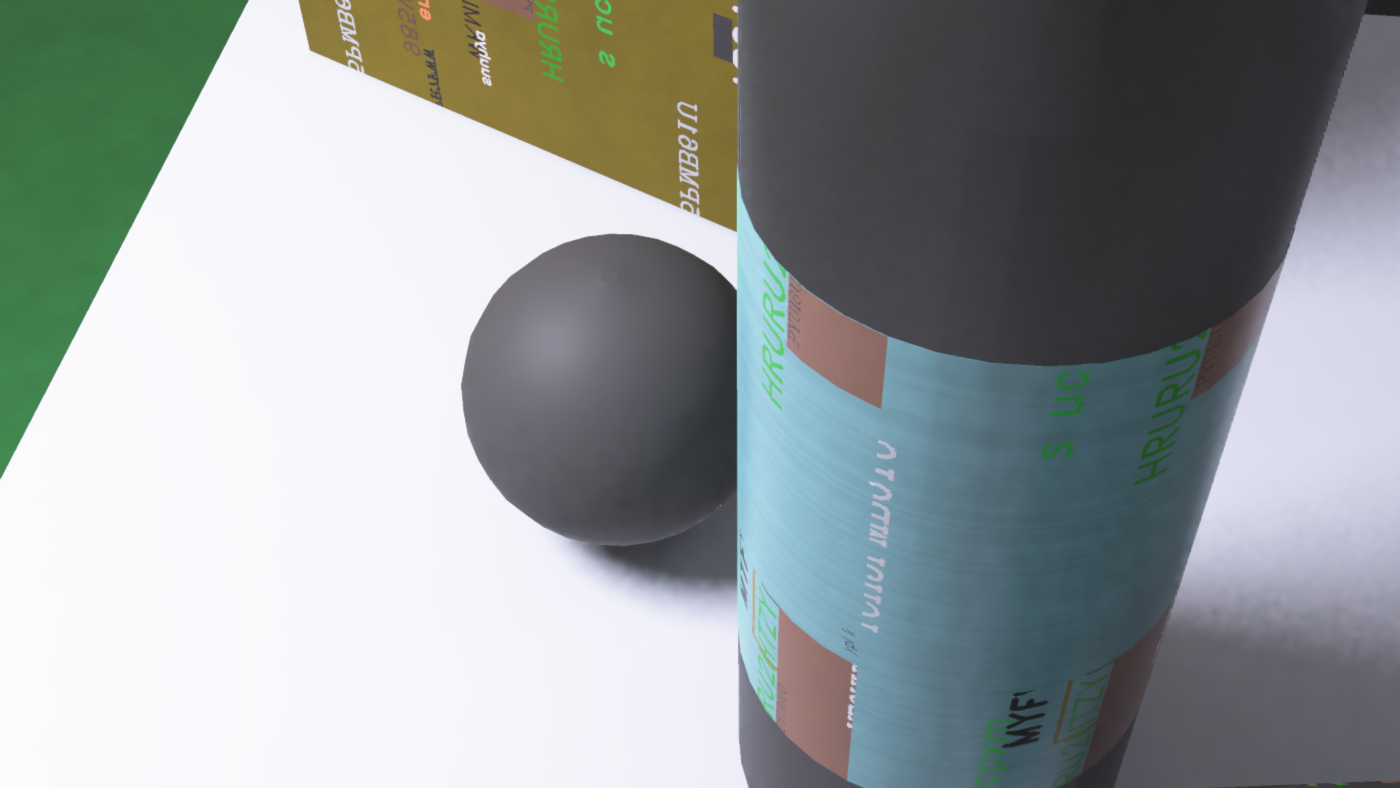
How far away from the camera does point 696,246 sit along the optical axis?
0.45m

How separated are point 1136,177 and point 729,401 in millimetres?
163

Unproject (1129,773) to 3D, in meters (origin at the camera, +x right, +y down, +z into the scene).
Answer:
(0.086, 0.076, 0.340)

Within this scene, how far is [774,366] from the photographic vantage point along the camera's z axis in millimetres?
238

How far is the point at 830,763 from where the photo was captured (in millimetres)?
295

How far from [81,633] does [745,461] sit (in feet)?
0.58

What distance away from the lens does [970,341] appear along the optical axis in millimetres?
209

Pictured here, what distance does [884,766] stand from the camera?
286 mm

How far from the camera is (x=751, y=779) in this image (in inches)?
13.12

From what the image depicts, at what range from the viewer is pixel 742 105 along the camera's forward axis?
220mm

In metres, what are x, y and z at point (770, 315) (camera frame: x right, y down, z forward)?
(0.010, -0.011, 0.232)

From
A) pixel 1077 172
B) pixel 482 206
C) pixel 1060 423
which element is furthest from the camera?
pixel 482 206

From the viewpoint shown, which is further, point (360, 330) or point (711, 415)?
point (360, 330)

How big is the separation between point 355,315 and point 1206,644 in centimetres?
21.9

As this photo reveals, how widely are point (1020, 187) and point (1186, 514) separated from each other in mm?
82

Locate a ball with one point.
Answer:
[608, 389]

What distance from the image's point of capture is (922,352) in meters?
0.21

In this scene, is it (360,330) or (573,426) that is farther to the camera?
(360,330)
